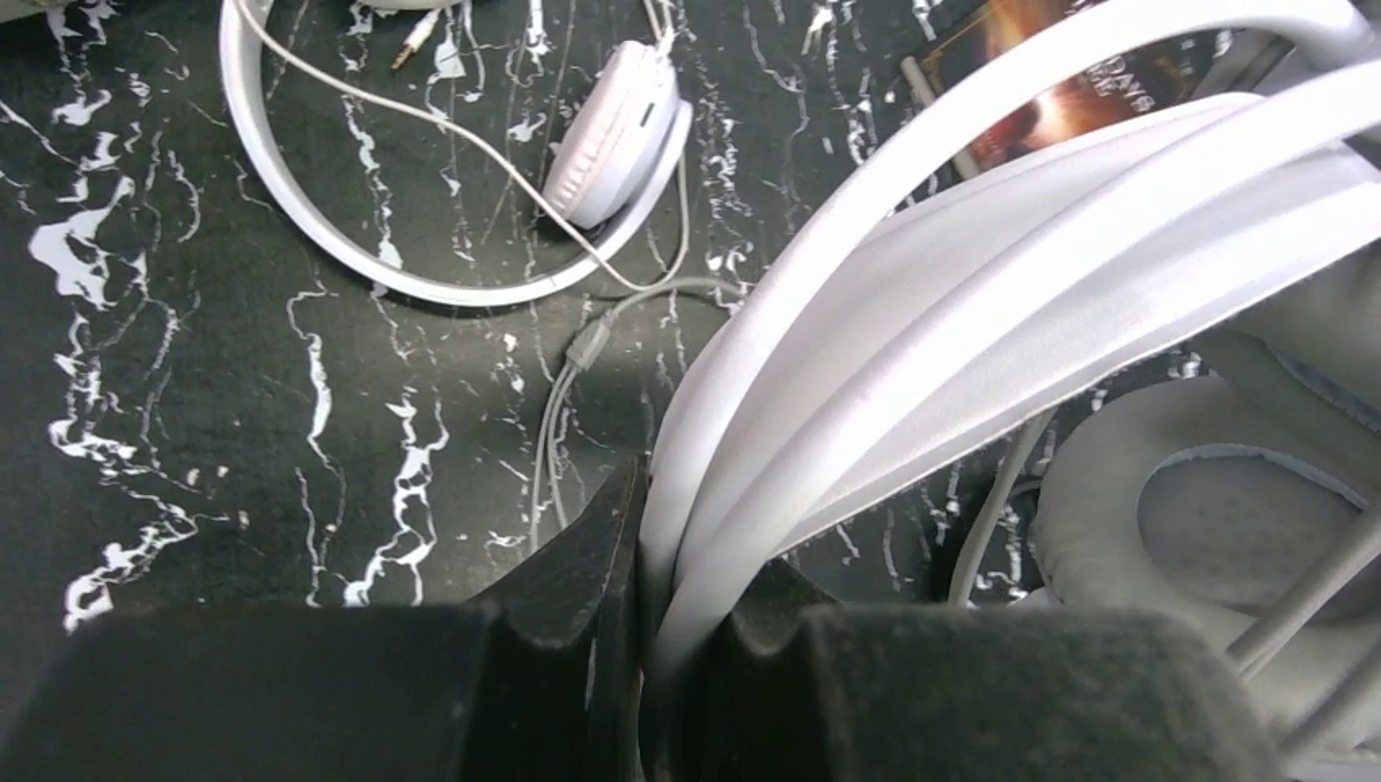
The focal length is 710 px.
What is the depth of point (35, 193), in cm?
29.3
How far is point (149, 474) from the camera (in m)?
0.308
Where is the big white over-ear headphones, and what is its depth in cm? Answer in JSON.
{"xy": [631, 129], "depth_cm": 31.0}
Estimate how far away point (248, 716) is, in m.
0.031
